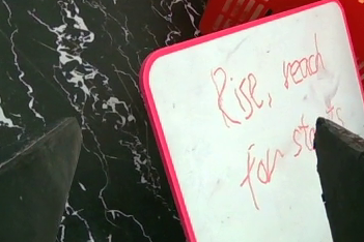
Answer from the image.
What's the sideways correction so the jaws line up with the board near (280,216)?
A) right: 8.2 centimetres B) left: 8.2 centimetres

A

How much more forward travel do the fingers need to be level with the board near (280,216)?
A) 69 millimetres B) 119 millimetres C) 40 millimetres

A

